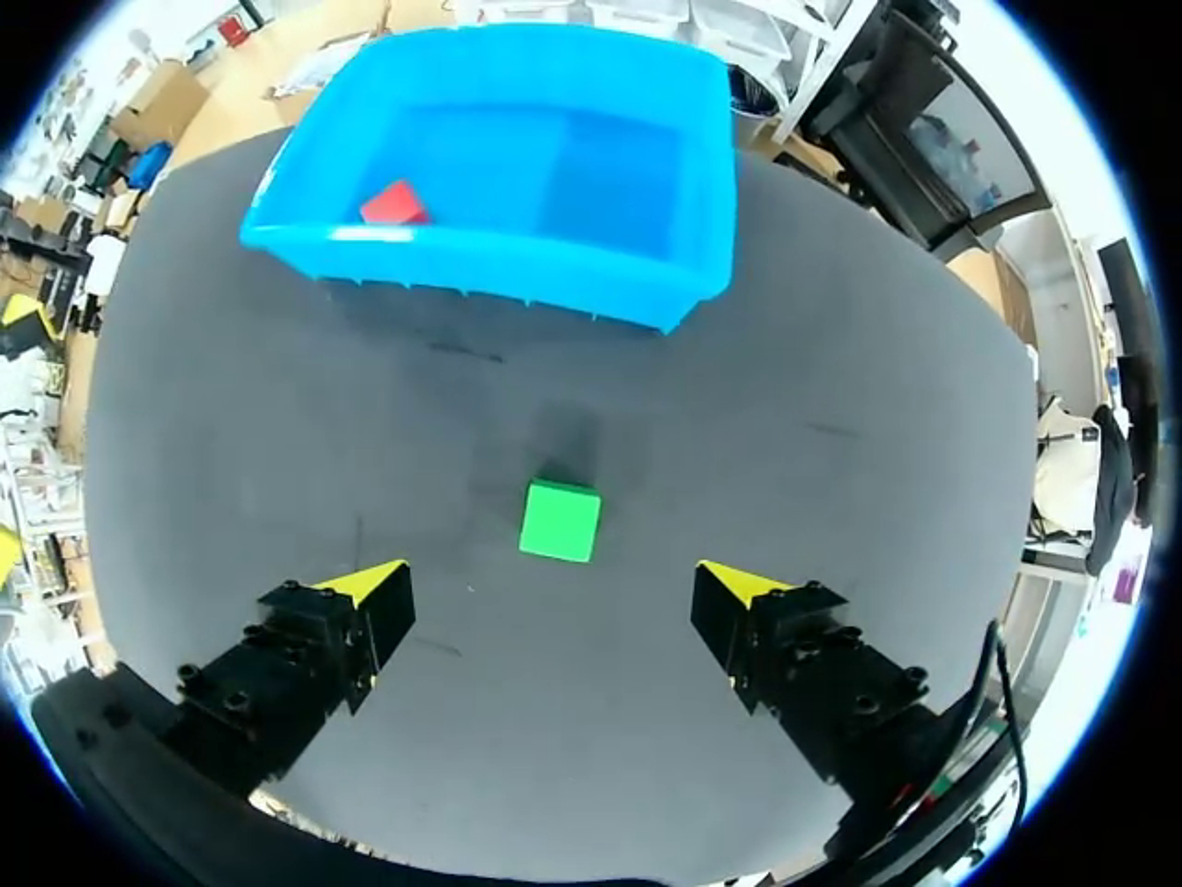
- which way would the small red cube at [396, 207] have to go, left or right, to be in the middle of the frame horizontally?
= right
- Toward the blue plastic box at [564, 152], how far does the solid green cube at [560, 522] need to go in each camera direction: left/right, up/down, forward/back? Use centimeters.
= right: 0.1; up: 20.7; forward: 3.4
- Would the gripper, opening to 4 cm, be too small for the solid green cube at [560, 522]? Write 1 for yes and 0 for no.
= 0
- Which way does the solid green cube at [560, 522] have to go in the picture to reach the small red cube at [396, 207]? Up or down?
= up
